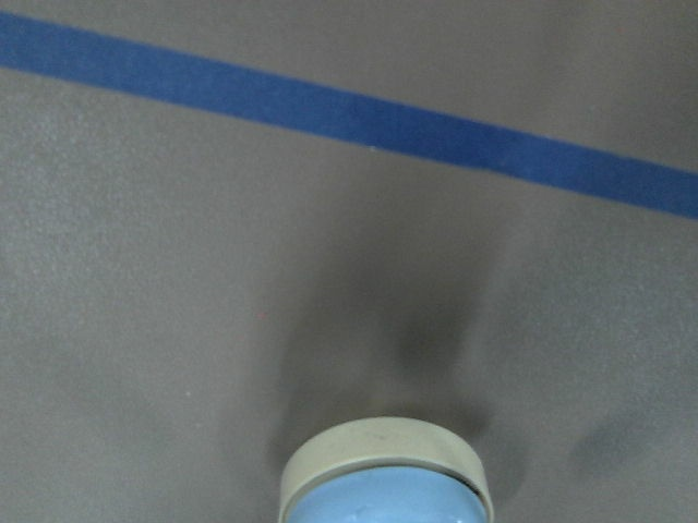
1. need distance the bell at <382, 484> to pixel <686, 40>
approx. 12.9 cm
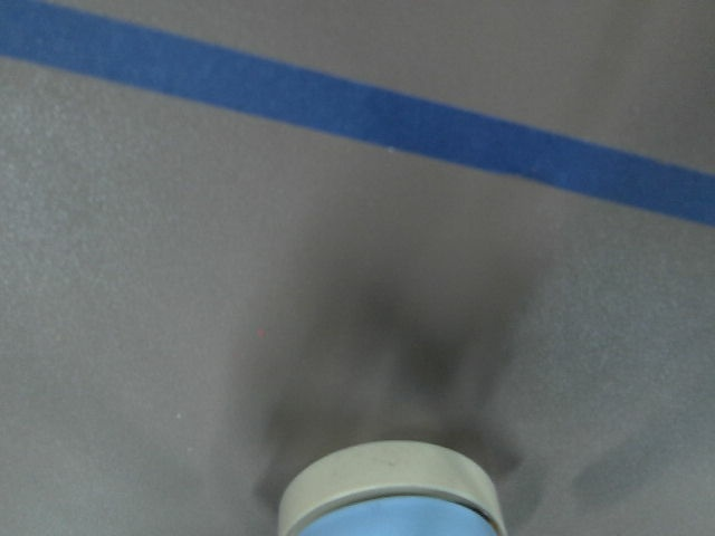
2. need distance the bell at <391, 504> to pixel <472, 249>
approx. 7.0 cm
